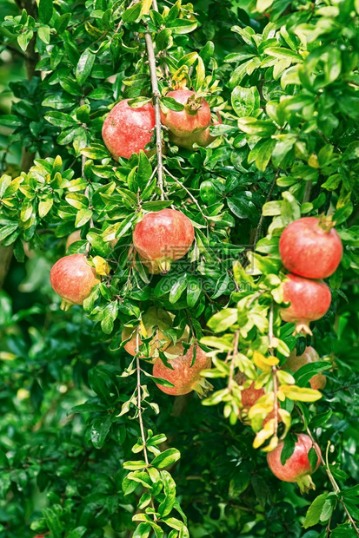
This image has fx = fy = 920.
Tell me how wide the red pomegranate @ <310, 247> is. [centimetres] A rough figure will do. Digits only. 8
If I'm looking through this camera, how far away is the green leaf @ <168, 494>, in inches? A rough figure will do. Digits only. 51
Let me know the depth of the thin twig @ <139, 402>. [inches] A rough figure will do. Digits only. 52
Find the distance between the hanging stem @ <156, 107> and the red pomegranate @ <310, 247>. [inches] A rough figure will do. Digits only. 14
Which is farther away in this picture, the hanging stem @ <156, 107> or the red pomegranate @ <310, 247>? hanging stem
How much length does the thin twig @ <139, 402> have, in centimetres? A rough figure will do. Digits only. 28
